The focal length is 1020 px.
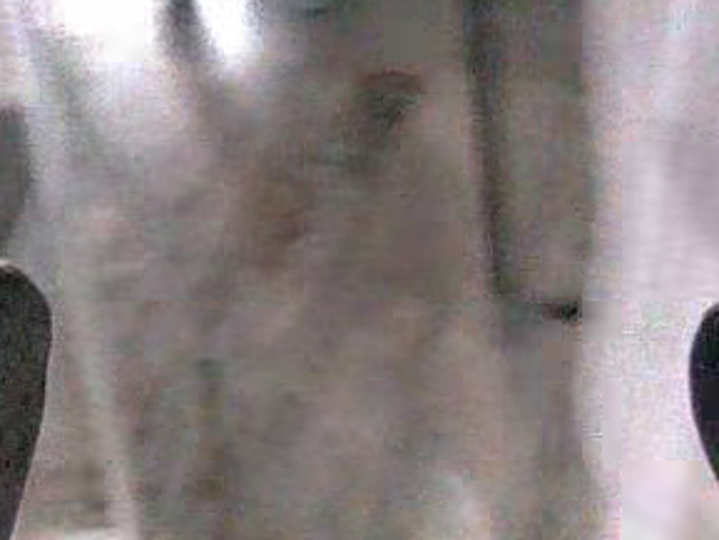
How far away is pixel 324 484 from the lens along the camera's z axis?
3.249ft

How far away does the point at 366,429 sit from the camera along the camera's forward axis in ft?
3.381

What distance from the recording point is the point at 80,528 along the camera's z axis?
0.790 metres

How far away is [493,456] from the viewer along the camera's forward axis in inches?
39.03

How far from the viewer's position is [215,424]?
1057 millimetres

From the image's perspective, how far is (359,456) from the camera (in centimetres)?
100.7

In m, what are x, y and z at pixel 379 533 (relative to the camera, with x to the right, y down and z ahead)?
(0.018, 0.246, 0.948)

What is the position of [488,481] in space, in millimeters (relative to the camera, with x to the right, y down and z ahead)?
(123, 202, 974)

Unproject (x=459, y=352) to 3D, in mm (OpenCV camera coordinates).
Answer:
(106, 88, 1091)

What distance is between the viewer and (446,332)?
1.110 metres

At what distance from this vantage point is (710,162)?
464 mm

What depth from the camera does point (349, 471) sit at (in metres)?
0.996
